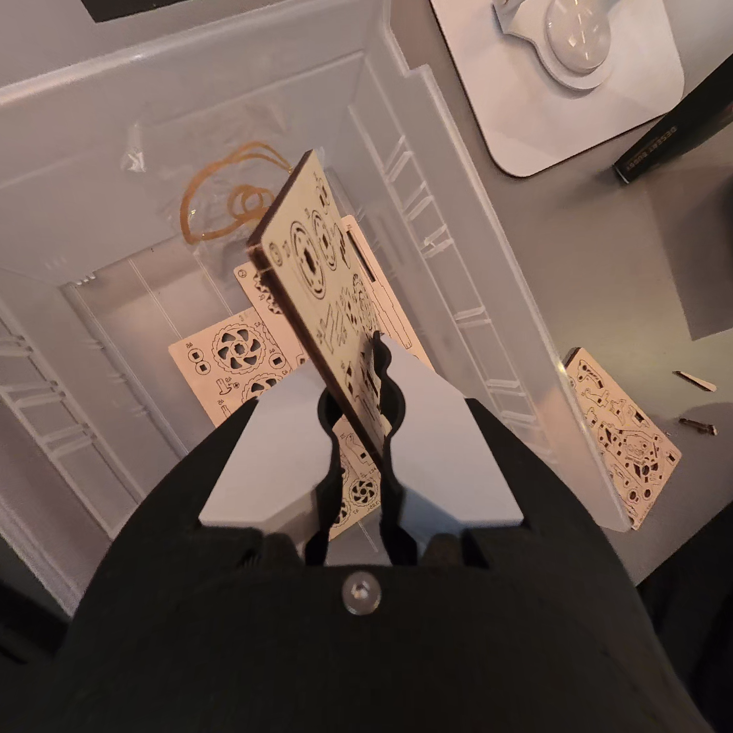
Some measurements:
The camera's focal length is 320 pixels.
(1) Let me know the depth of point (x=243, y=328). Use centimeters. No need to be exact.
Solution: ~20 cm.
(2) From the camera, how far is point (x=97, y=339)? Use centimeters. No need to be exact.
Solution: ~19 cm.
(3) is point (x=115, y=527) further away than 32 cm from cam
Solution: No.
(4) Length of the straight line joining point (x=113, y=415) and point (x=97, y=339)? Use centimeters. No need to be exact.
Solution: ~5 cm.
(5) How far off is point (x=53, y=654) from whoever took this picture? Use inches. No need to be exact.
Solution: ~7 in.
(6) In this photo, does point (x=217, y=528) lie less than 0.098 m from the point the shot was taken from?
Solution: Yes.
